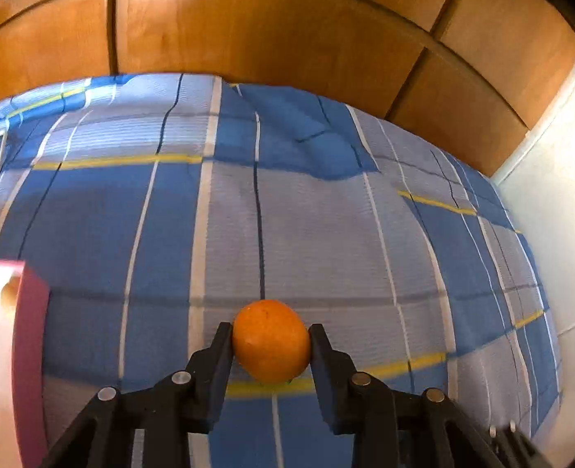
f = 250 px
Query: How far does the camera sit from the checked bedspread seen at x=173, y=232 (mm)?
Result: about 142 millimetres
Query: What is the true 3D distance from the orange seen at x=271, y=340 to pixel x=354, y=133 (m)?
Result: about 0.234 metres
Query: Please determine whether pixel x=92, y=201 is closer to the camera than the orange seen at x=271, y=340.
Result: no
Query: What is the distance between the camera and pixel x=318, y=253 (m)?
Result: about 0.162 metres
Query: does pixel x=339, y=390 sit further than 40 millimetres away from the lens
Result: yes
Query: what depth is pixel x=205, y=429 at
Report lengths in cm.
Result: about 5.4 centimetres
